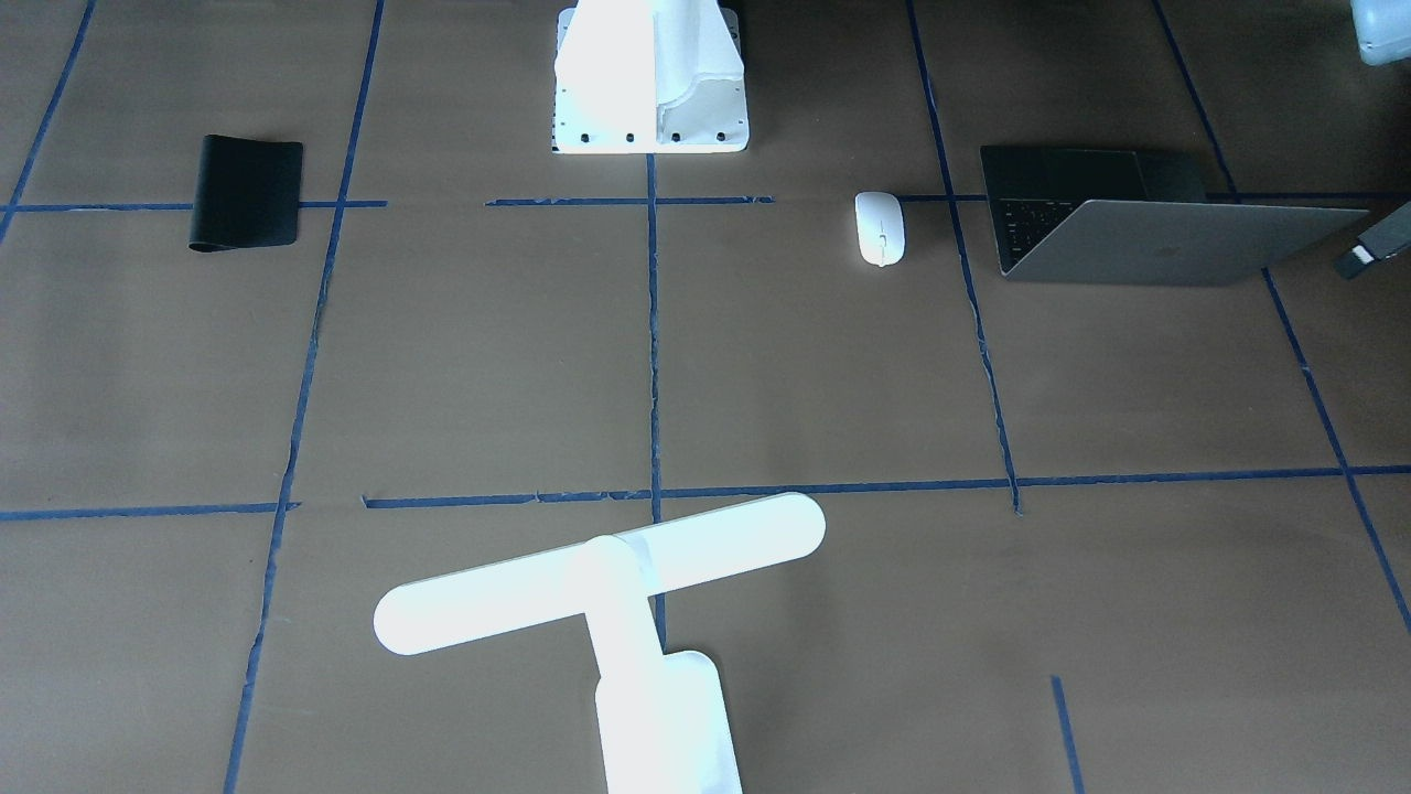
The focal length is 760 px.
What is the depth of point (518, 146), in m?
1.02
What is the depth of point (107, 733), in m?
0.72
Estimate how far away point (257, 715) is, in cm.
72.9
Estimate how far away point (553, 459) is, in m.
0.85
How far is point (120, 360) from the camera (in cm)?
87.6
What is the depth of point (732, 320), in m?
0.93
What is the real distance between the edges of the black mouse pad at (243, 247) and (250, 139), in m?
0.16
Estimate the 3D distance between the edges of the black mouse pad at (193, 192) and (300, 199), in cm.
13.1
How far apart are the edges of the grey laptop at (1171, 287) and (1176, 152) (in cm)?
23.1
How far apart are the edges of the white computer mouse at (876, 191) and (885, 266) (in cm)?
10.9
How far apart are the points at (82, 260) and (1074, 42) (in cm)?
138.3
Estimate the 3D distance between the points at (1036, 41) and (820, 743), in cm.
104.3
